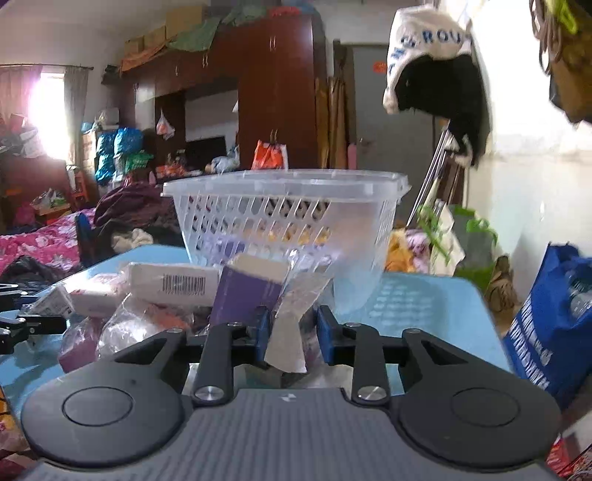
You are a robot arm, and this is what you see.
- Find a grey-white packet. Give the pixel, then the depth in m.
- 293,325, 0.1 metres
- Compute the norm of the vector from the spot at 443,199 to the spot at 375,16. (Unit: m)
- Approx. 2.2 metres.
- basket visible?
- Yes.
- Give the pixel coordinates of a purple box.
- 248,292
